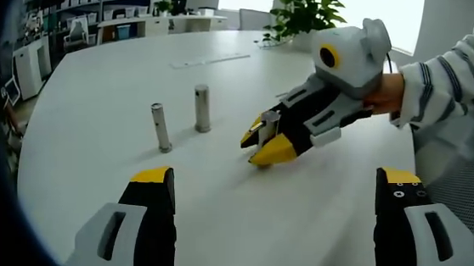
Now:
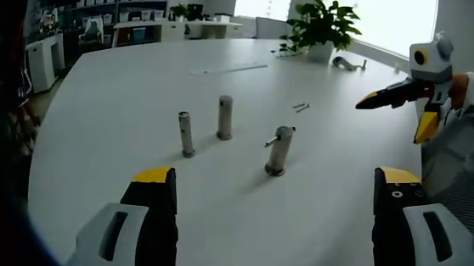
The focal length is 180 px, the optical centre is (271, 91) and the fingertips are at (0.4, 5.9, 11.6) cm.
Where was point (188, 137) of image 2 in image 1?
[163, 131]
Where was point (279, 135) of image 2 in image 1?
[264, 120]
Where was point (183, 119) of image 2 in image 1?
[155, 111]
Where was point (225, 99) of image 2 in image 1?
[201, 89]
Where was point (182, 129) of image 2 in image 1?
[156, 122]
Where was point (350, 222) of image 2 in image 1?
[347, 216]
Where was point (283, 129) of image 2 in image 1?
[268, 114]
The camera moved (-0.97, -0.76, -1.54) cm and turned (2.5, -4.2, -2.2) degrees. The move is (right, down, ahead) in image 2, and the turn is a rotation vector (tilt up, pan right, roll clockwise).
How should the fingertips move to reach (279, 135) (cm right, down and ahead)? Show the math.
Match in image 1: (264, 120)
Lens distortion: small
Without the rotation = (264, 120) rotated by (-2.5, 4.2, 2.2) degrees = (276, 128)
Parallax in y = 128 - 135 = -7 px, too small to triangulate
Depth by eye: about 19.0 cm
Right of the camera = (x - centre x) * depth / focal length = (279 - 271) * 19.0 / 180 = 0.8 cm
Down from the camera = (y - centre y) * depth / focal length = (135 - 91) * 19.0 / 180 = 4.6 cm
From the fingertips = (right, down, depth) - fingertips = (0.8, 4.6, 19.0) - (0.4, 5.9, 11.6) = (0.4, -1.3, 7.4) cm
Between the fingers? no
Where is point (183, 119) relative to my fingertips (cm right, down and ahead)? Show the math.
Match in image 1: (155, 111)
Lens distortion: too large to triangulate
Depth by eye: about 18.7 cm
Right of the camera: about -10.2 cm
Down from the camera: about 3.3 cm
From the fingertips = (right, down, depth) - fingertips = (-10.2, 3.3, 18.7) - (0.4, 5.9, 11.6) = (-10.6, -2.6, 7.1) cm
Between the fingers? no
